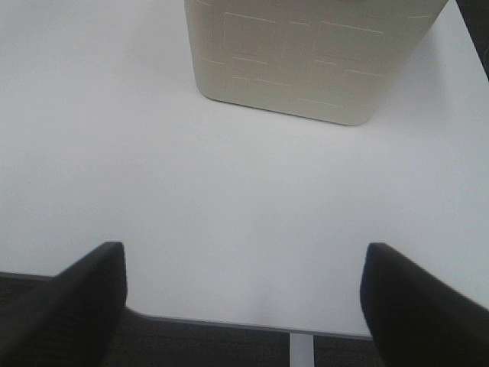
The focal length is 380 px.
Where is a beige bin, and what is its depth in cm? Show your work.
Position in the image: (305, 53)
Edge pixels: (192, 63), (403, 63)
Apparent span = 403 - 192 = 211 px
Real span ≈ 17.9 cm
Depth = focal length · real span / apparent span = 380 · 17.9 / 211 = 32.2 cm
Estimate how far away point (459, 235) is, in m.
0.323
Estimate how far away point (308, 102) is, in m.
0.360
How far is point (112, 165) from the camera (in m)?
0.339
